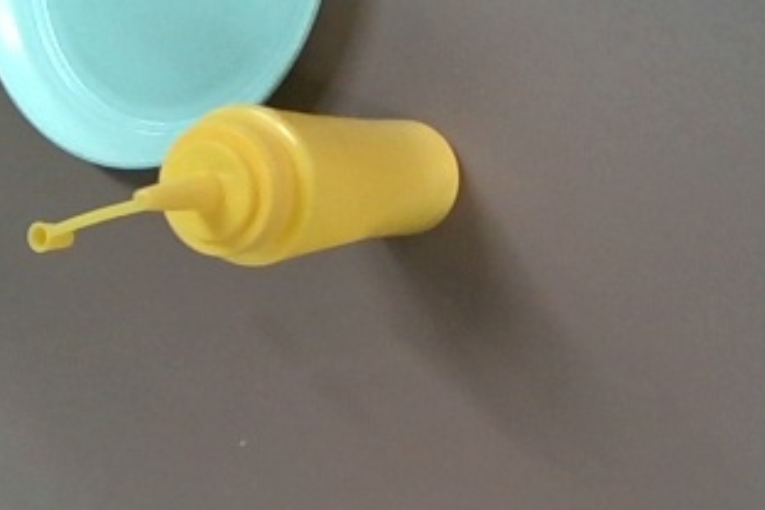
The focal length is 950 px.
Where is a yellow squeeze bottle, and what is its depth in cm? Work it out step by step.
Pixel: (258, 187)
Edges: (239, 262), (250, 106)
Apparent span = sqrt((250 - 239)**2 + (262 - 106)**2) = 156 px
Real span ~ 4.4 cm
Depth = focal length * real span / apparent span = 950 * 4.4 / 156 = 26.8 cm
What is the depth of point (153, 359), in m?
0.464
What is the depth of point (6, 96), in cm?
49.4
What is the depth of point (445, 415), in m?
0.397
